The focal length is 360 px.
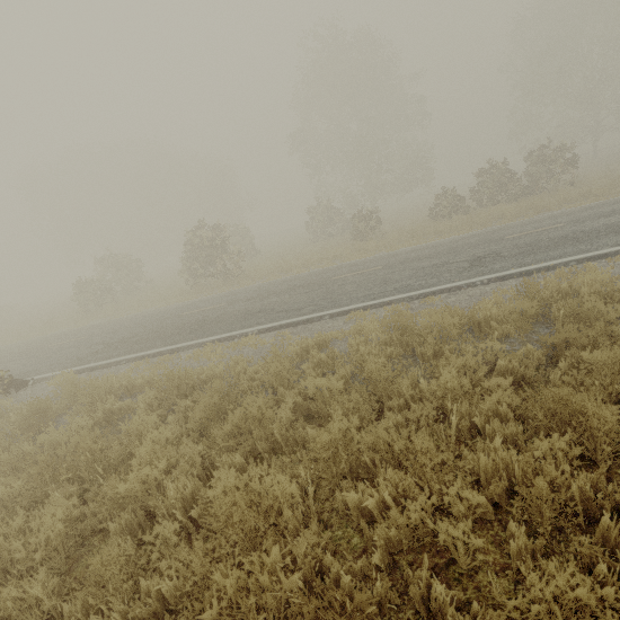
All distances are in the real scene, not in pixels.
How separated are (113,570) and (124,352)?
8598 millimetres

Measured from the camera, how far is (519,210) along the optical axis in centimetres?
1724

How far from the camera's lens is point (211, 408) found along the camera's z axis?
17.7 ft

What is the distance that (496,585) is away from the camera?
2.64 metres

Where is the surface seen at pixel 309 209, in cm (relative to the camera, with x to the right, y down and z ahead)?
(-5, -752, 2706)

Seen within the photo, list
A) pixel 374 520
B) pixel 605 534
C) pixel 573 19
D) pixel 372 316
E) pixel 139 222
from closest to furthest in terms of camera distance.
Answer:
pixel 605 534 → pixel 374 520 → pixel 372 316 → pixel 573 19 → pixel 139 222

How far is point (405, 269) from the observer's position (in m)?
11.2

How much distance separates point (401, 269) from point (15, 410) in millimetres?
10404

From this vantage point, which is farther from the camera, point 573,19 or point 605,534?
point 573,19

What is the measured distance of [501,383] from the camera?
452 cm

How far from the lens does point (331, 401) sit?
15.8 ft

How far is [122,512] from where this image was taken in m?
3.87

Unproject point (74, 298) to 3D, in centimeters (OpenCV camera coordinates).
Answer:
(-1423, -71, 2175)

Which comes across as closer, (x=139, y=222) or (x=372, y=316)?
(x=372, y=316)

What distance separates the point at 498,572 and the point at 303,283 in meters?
11.1

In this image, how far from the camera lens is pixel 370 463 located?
12.4 feet

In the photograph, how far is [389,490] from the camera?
333 cm

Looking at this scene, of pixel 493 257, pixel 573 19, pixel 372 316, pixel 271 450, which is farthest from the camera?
pixel 573 19

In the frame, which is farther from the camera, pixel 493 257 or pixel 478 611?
pixel 493 257

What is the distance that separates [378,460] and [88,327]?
1719 centimetres

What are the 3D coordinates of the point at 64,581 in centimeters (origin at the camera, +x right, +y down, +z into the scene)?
(-253, 280, 366)
